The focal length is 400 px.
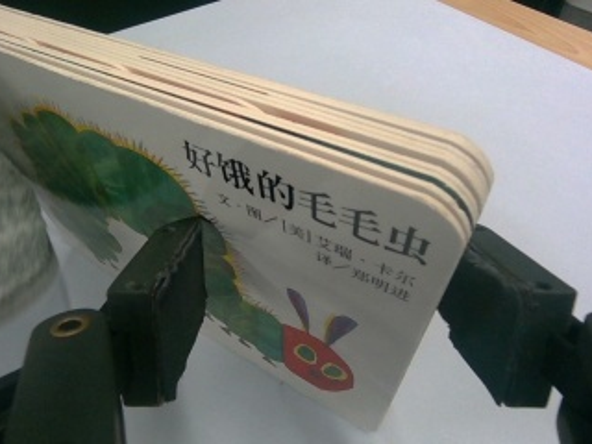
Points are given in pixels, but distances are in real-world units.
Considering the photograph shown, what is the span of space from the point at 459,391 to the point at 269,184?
0.137 metres

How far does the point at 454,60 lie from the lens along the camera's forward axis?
0.319m

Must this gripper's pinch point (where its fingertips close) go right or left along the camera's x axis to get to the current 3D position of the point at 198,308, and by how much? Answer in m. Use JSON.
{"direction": "left", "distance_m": 0.026}

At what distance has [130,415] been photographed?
159 millimetres

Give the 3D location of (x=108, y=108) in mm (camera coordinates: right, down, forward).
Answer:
(-37, -22, 78)

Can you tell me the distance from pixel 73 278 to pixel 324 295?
172 mm

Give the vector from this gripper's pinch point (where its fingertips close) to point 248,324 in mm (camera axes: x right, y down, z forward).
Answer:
(-20, 27, 18)

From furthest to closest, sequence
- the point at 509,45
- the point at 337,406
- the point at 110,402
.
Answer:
1. the point at 509,45
2. the point at 337,406
3. the point at 110,402

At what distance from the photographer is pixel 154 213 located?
10.0 centimetres

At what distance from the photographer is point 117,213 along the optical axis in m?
0.126

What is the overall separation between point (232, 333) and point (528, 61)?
0.995ft

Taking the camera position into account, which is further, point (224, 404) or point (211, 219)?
point (224, 404)

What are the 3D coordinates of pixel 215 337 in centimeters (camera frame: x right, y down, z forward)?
(-3.5, 5.0, 17.3)

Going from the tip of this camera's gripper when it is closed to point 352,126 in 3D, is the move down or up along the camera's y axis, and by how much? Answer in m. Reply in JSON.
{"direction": "up", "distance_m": 0.021}

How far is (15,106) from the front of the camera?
10.4cm

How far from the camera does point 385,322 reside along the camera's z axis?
0.258 feet

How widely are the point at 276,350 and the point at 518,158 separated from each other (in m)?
0.194

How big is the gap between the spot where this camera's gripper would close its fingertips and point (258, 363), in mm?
79

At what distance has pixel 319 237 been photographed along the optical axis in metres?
0.070

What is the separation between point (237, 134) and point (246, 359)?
0.131 meters

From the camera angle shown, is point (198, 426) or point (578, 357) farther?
point (198, 426)

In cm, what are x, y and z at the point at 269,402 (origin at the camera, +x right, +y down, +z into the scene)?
(-1.1, 7.2, 16.0)

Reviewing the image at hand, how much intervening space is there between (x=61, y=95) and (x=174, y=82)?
3.1 cm

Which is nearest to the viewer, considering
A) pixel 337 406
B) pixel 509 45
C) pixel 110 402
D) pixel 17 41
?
pixel 110 402

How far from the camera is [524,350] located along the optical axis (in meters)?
0.070

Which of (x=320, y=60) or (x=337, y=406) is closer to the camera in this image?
(x=337, y=406)

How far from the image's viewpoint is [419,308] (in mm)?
70
